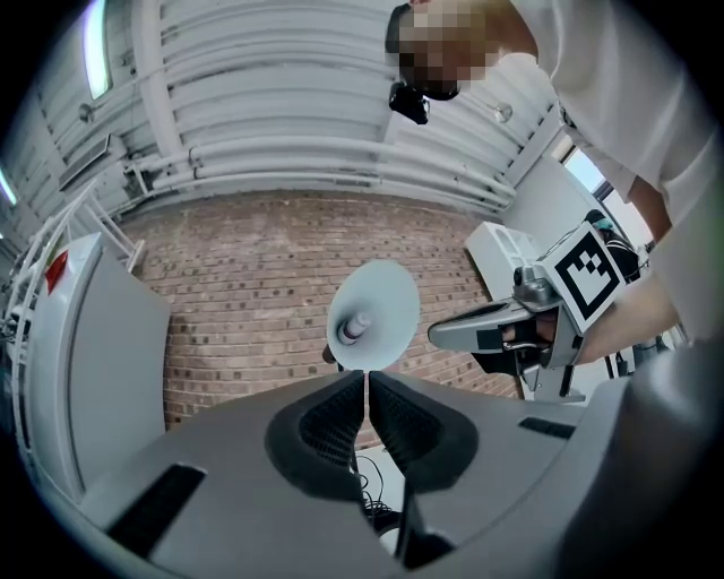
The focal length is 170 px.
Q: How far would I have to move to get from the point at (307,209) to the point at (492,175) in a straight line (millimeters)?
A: 2547 mm
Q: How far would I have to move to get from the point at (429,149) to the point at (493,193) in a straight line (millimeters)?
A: 994 mm
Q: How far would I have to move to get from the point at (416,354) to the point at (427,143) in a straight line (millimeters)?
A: 1982 mm
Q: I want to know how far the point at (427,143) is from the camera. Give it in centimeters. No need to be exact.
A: 141 cm
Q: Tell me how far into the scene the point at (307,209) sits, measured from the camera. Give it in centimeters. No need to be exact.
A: 120 cm
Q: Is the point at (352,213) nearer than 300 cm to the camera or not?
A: yes
